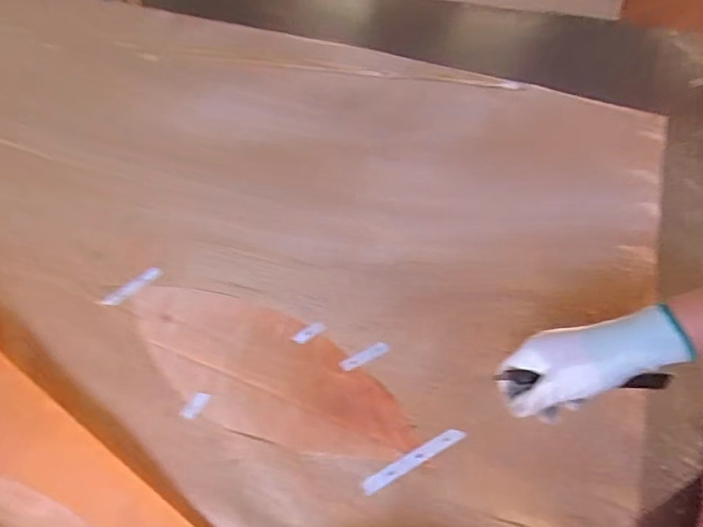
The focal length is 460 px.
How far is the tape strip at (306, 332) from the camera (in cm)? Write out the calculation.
Opposite edges: (294, 342), (322, 324)
Physical size ≈ 3.8 cm
Size in pixels = √((322 - 294)² + (342 - 324)²) = 33 px
Depth = focal length · physical size / size in pixels = 460 · 3.8 / 33 = 53.0 cm
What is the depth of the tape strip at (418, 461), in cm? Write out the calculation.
Opposite edges: (363, 490), (461, 431)
Physical size ≈ 11.3 cm
Size in pixels = √((461 - 363)² + (490 - 431)²) = 114 px
Depth = focal length · physical size / size in pixels = 460 · 11.3 / 114 = 45.6 cm
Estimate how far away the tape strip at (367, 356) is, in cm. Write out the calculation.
Opposite edges: (342, 369), (388, 345)
Physical size ≈ 5.8 cm
Size in pixels = √((388 - 342)² + (369 - 345)²) = 52 px
Depth = focal length · physical size / size in pixels = 460 · 5.8 / 52 = 51.3 cm
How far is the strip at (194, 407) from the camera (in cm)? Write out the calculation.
Opposite edges: (206, 393), (184, 418)
Physical size ≈ 3.5 cm
Size in pixels = √((206 - 184)² + (418 - 393)²) = 33 px
Depth = focal length · physical size / size in pixels = 460 · 3.5 / 33 = 48.8 cm
